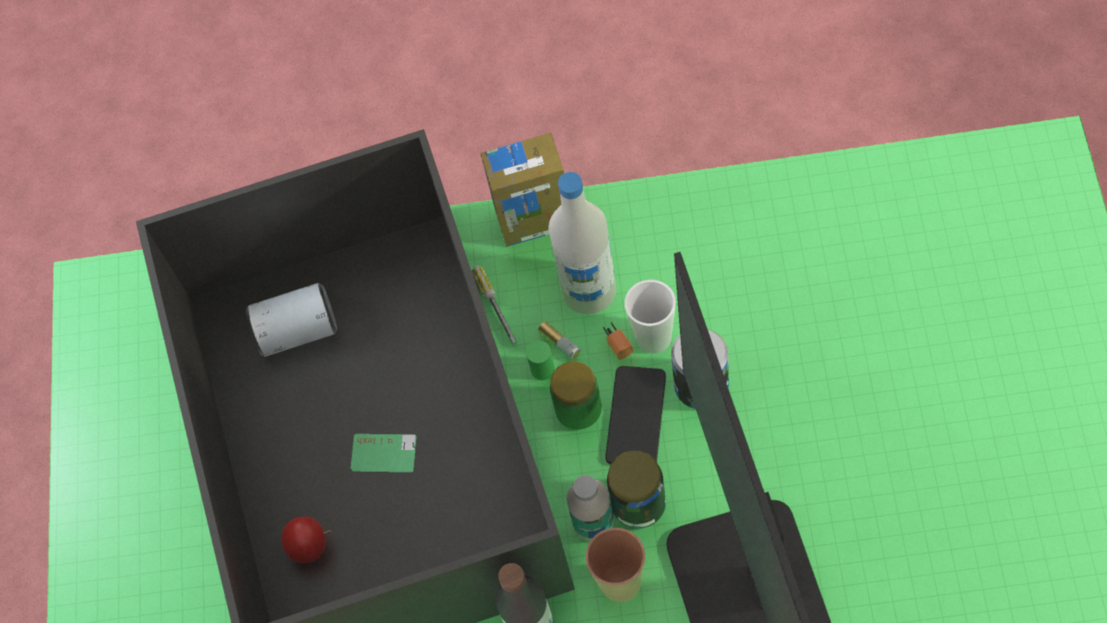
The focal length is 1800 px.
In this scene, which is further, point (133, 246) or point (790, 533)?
point (133, 246)

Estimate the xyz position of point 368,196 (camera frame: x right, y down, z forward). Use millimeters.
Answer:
(-255, -158, 2481)

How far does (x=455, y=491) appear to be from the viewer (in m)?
2.399

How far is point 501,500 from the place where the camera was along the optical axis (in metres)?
2.387

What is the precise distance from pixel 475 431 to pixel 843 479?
496mm

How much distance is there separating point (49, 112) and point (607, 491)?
1762 millimetres

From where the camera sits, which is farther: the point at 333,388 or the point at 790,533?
the point at 333,388

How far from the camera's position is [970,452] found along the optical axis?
235.6 cm

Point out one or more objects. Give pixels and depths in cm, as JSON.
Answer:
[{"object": "jar", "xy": [636, 489], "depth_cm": 226.4}, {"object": "box", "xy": [524, 186], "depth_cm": 242.5}]

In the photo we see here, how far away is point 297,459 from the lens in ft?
8.009

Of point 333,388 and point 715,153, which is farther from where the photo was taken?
point 715,153

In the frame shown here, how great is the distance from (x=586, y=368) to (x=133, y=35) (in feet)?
5.423

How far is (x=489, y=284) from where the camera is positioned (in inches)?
99.18

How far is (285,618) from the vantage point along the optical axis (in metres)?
2.118

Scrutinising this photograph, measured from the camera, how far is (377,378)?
2.483 m

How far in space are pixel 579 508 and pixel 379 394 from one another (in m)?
0.368

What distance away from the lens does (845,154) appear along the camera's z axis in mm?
2570

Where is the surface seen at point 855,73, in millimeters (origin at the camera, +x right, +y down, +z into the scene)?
(572, -449, 3404)
